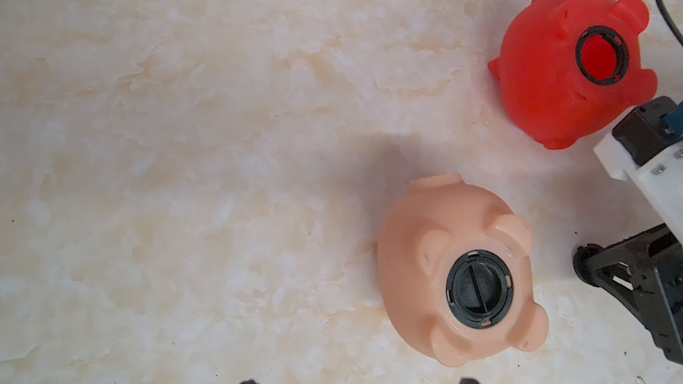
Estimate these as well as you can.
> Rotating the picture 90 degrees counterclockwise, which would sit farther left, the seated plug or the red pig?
The red pig
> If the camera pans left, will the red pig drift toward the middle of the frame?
No
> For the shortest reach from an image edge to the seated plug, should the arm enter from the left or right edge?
Right
